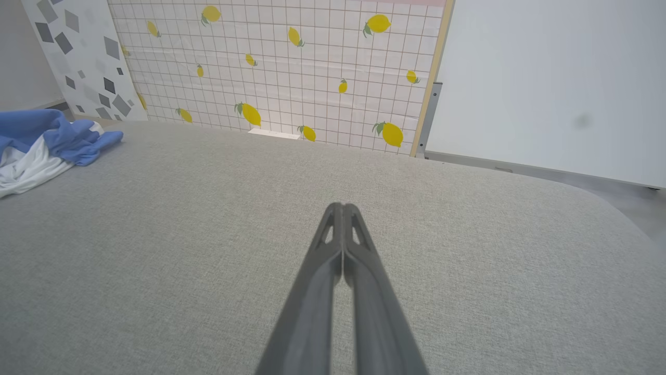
how much further is pixel column 166, row 55 than pixel column 103, row 171 from the cam
Give it in inches. Just the number.
24.5
Is it pixel column 451, row 147 or pixel column 181, row 340 that's closer to the camera?
pixel column 181, row 340
What is the distance between the camera and pixel column 520, row 188 in inches? Just the number.
16.6
So how far away from us is pixel column 617, row 124 in this picture in inches? Just the number.
36.5
what depth is pixel column 387, row 47 at
Give it in inches. Just the number.
32.6
